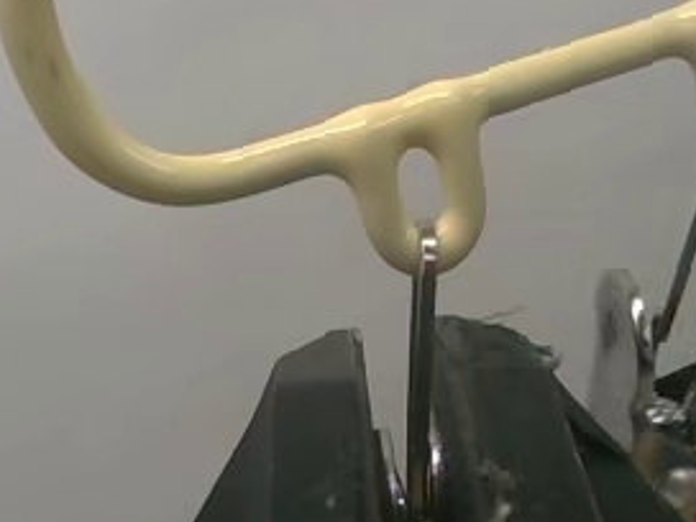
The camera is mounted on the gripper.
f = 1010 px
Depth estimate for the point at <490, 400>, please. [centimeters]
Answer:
It's 8.1 cm away.
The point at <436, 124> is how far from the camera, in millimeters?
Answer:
I'd say 110 mm.
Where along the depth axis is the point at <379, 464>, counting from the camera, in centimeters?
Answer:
I'd say 7.9 cm.
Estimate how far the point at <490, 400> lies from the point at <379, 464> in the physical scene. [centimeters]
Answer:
Roughly 1.0 cm in a straight line.
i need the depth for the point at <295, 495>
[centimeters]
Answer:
Somewhere near 7.3 cm.
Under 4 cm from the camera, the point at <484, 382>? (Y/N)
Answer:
N
